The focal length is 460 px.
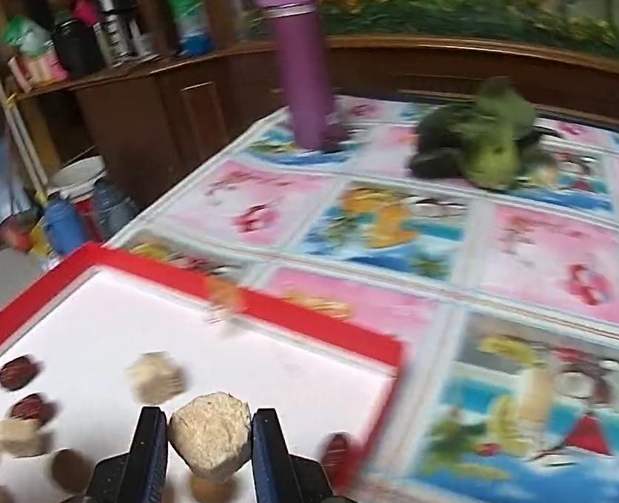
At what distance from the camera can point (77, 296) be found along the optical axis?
314 millimetres

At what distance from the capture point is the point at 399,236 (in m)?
0.356

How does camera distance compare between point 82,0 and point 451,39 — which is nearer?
point 451,39

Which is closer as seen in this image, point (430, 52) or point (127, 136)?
point (430, 52)

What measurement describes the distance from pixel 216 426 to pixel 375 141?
0.454m

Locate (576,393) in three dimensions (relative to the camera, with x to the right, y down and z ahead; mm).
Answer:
(156, 73, 219)

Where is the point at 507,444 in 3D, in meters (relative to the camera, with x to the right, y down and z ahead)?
(0.105, 0.092, 0.203)

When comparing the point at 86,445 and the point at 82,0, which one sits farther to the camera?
the point at 82,0

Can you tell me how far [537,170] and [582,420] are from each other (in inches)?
11.64

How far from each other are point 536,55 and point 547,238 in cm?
90.5

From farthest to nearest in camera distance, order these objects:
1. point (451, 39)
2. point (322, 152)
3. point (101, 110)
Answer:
point (101, 110), point (451, 39), point (322, 152)

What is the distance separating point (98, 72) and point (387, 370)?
1622 millimetres

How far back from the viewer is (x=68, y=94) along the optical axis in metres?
1.808

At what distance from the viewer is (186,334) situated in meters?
0.278

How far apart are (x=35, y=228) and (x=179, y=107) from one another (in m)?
1.086

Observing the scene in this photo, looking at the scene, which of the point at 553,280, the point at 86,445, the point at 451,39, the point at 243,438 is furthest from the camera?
the point at 451,39

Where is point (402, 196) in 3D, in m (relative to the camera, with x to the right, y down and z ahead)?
(0.085, -0.050, 0.409)

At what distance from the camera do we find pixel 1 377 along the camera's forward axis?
0.760 ft

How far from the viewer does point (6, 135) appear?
1.745 meters

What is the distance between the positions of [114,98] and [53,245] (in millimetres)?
605

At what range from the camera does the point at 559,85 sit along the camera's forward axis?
100.5cm

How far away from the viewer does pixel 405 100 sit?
620 mm

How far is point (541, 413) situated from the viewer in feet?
0.703
